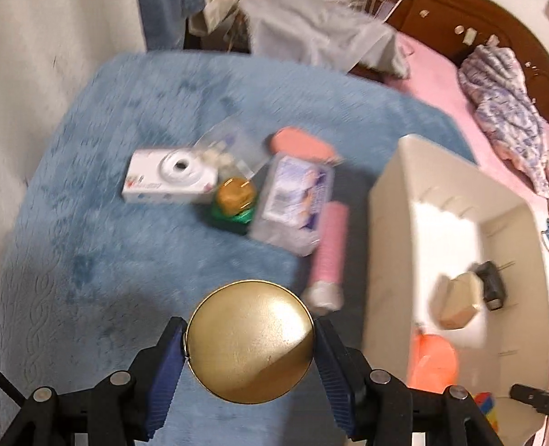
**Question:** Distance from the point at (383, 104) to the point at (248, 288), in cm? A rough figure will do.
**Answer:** around 42 cm

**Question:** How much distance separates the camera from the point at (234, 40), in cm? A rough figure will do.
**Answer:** around 72 cm

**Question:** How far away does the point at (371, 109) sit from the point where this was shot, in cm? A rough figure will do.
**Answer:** around 39 cm

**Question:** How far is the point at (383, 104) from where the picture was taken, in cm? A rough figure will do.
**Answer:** around 40 cm

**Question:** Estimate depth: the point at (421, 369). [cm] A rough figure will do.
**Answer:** around 18 cm

